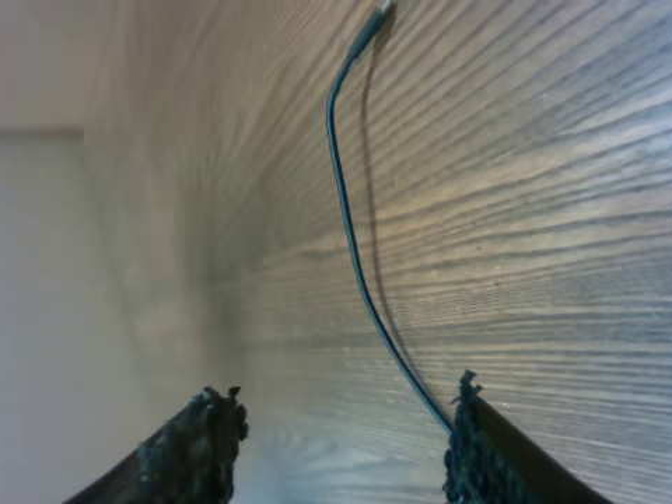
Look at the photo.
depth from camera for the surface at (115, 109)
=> approximately 66.8 cm
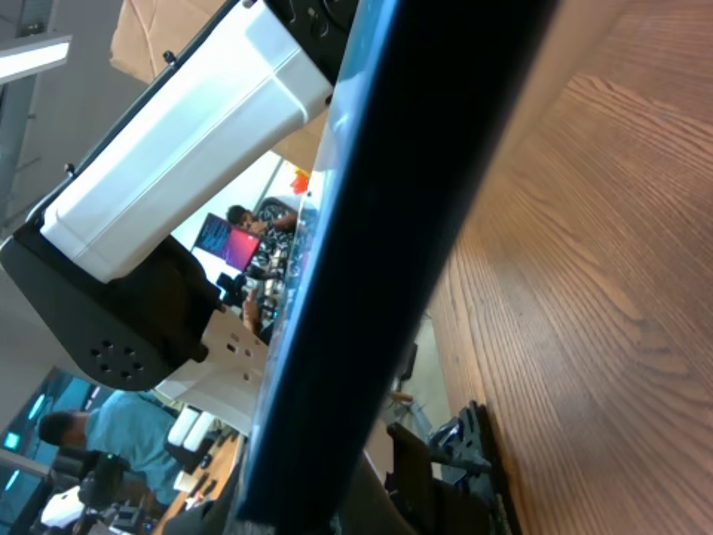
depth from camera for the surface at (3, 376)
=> approximately 351.8 cm
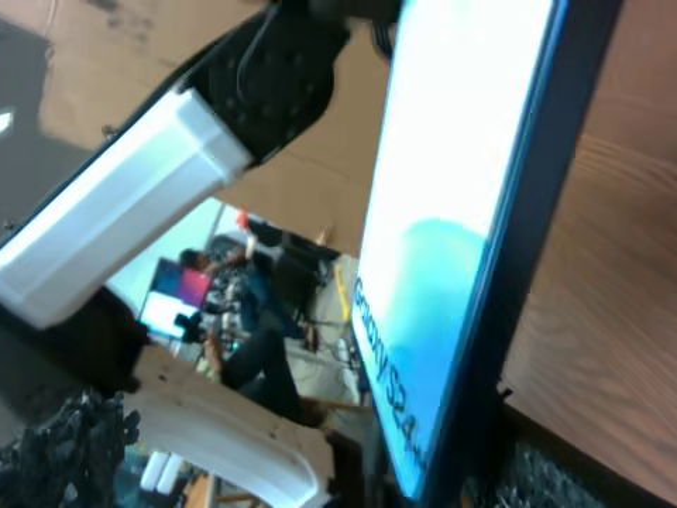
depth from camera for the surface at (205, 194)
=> approximately 24.7 cm
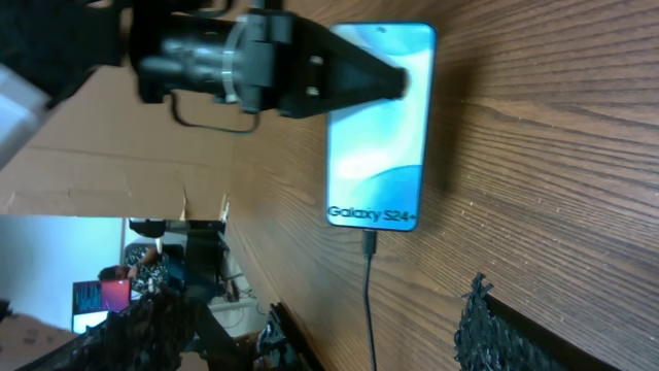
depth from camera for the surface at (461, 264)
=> approximately 27.7 cm
